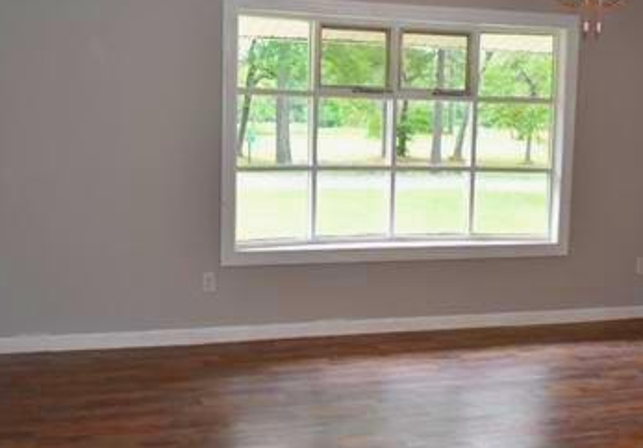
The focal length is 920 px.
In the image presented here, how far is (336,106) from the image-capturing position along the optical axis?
5.99 m

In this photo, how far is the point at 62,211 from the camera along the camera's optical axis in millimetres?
5445

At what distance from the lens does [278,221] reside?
5958mm

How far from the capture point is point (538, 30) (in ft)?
20.7

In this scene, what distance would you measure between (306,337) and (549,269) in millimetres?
1820

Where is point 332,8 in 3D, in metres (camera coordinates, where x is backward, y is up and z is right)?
(-5.79, 1.35, 0.07)

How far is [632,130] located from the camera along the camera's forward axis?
21.4ft

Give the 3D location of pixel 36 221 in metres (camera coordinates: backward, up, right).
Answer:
(-5.40, 0.02, -1.66)

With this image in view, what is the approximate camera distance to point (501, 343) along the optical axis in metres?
5.88

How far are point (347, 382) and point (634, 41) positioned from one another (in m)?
3.29

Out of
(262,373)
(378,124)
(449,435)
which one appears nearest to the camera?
(449,435)

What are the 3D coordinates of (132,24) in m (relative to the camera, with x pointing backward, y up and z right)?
(-5.43, 1.16, -1.10)

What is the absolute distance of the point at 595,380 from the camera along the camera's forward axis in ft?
16.7

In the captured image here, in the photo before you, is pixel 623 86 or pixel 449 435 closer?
pixel 449 435

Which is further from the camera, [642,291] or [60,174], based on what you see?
[642,291]

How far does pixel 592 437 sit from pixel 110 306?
291cm

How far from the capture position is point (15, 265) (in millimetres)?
5395

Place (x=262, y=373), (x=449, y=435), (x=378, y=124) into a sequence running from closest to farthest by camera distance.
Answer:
(x=449, y=435) → (x=262, y=373) → (x=378, y=124)

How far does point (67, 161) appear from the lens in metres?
5.43

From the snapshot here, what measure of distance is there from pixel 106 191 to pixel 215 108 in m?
0.83

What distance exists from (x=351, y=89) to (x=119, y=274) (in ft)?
6.15

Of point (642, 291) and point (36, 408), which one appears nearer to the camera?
point (36, 408)

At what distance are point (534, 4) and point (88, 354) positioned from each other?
3.68 meters
